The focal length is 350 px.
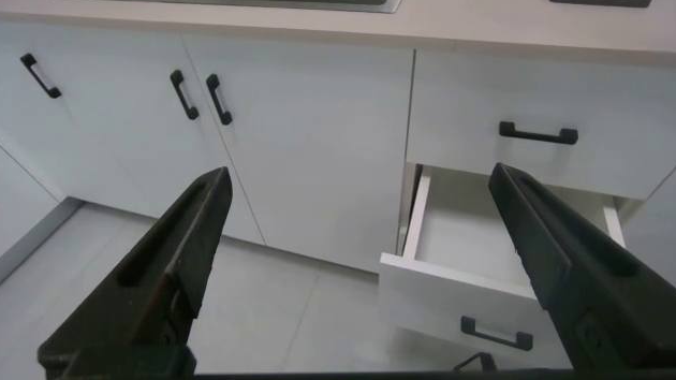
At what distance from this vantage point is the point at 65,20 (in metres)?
0.61

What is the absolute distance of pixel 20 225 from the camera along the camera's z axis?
3.625 ft

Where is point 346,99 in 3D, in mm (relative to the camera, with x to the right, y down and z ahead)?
(11, -148, 574)

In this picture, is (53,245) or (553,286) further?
(53,245)

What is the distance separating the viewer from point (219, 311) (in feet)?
3.32

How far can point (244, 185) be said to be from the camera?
0.83 meters

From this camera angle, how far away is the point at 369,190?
0.72m

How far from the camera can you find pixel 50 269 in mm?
1135

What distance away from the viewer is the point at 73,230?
1.23 meters

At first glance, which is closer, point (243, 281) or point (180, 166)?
point (180, 166)

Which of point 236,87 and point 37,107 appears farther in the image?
point 37,107

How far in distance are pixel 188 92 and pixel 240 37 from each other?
18.7cm

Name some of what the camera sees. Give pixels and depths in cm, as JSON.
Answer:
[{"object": "open drawer", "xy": [451, 302], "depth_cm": 52.6}]

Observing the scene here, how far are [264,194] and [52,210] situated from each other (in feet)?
2.88

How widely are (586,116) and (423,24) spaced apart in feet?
0.84

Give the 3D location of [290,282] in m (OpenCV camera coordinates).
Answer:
(-0.146, 0.277, 1.054)

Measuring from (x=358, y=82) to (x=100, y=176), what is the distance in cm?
86.9

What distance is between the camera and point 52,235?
1.22 m
